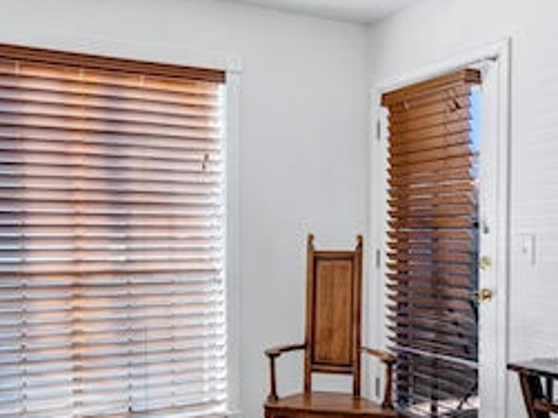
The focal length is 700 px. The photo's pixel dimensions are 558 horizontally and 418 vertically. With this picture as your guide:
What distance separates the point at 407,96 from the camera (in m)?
3.98

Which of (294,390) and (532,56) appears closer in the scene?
(532,56)

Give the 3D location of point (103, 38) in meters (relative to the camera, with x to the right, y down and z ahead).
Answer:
(-0.88, -0.84, 3.45)

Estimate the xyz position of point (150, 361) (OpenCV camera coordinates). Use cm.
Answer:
(-67, 79, 353)

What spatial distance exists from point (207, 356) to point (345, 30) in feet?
6.80

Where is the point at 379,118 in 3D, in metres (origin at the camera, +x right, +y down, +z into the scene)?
(0.57, -0.52, 4.23)

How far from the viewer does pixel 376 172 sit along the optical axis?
4218 mm

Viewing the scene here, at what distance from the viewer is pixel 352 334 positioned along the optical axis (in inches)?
141

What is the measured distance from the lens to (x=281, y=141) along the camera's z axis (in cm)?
399

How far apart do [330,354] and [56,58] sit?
6.60 feet

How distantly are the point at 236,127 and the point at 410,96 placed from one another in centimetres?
96

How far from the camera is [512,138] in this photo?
3.41 metres

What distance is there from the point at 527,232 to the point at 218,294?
5.09 ft

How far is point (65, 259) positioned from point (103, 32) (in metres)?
1.14

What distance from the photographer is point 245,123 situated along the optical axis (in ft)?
12.7

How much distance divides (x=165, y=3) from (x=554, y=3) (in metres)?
1.83

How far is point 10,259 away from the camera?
10.4ft

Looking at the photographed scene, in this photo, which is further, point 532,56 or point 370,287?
point 370,287

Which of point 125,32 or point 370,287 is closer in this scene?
point 125,32

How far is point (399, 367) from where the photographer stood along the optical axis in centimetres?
401

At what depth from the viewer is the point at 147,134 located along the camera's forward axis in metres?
3.58
